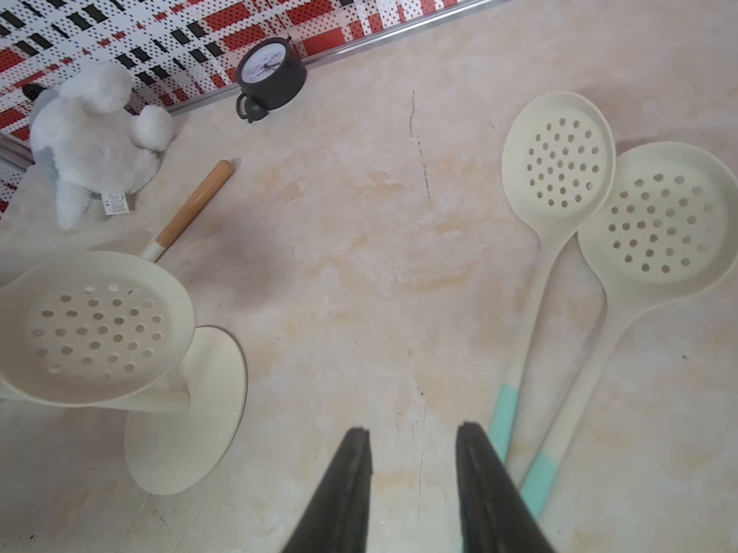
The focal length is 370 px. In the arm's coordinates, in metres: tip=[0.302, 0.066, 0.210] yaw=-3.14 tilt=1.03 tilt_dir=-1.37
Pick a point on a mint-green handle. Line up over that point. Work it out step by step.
Mint-green handle: pixel (500, 433)
Going straight down, the gripper lands at: (503, 473)
Gap right in the picture: about 0.001 m
Gap up in the picture: about 0.023 m
Picture right, in the arm's axes = (cos(yaw), sin(yaw)) = (cos(-3.14), sin(-3.14)) = (-1.000, -0.002)
Picture up, in the arm's axes = (-sin(yaw), cos(yaw)) = (0.002, -1.000)
Move = gap right * picture right + gap up * picture up = 0.001 * (-1.000, -0.002) + 0.023 * (0.002, -1.000) = (-0.001, -0.023) m
Goal = tip + move = (0.302, 0.066) + (-0.001, -0.023) = (0.301, 0.043) m
Distance to move = sqrt((-0.001)^2 + (-0.023)^2) = 0.023 m
Already lined up (within 0.02 m)? 0.023 >= 0.02, so no
